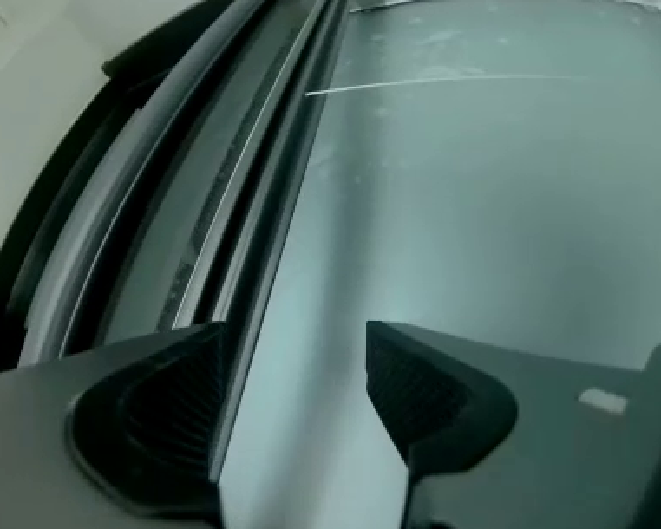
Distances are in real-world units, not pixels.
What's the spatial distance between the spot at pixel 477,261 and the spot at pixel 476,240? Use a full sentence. The spot at pixel 476,240 lies at a distance from the spot at pixel 477,261 of about 2.0cm.
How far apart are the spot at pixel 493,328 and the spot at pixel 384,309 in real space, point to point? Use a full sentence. Between the spot at pixel 493,328 and the spot at pixel 384,309, the distance is 9.2cm.
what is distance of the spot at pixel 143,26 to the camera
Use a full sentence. The spot at pixel 143,26 lies at roughly 47.2cm from the camera.
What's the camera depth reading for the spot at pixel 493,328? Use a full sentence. The spot at pixel 493,328 has a depth from the camera of 20.4cm.
